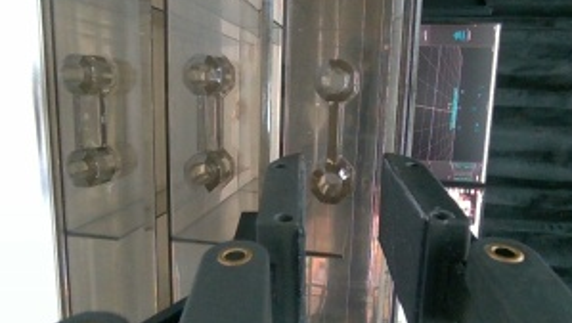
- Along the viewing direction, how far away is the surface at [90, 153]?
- The camera is 4.5 inches from the surface at [90, 153].
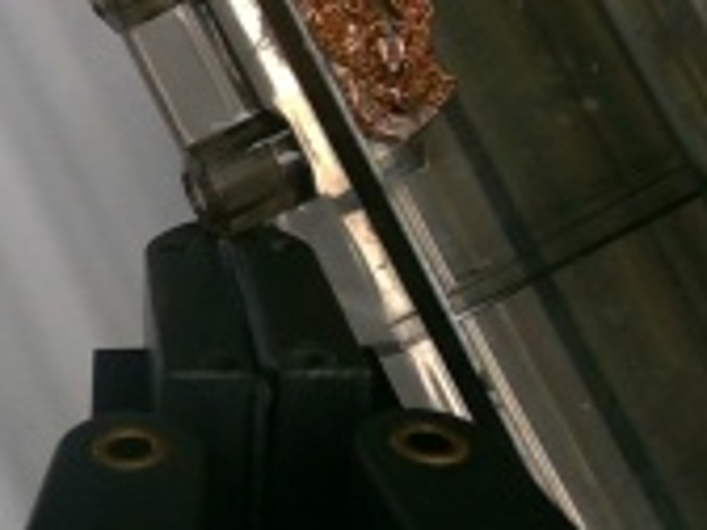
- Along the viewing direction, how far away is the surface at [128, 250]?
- The camera is 6.9 inches from the surface at [128, 250].
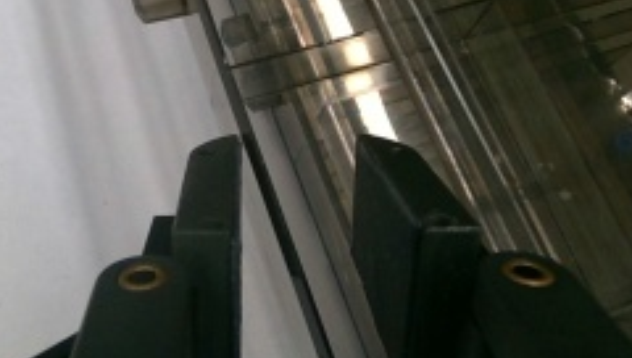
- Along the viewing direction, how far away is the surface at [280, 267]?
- The camera is 7.6 inches from the surface at [280, 267].
